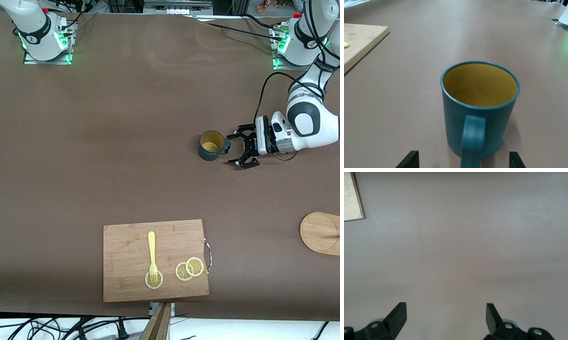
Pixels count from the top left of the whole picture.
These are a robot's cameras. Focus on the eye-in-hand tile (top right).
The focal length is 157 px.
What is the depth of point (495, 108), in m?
0.132
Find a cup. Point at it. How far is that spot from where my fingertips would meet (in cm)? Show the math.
Where the fingertips would meet: at (464, 154), depth ≈ 16.4 cm
Cup: at (479, 109), depth ≈ 13.0 cm
Forward = object depth - fingertip depth = 13.0 - 16.4 = -3.4 cm
Right of the fingertips ≈ 1.5 cm
Down from the fingertips ≈ -5.0 cm
Straight-line distance = sqrt(forward^2 + right^2 + down^2) = sqrt((-3.4)^2 + 1.5^2 + (-5.0)^2) = 6.2 cm
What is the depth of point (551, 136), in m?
0.225
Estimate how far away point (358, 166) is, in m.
0.173
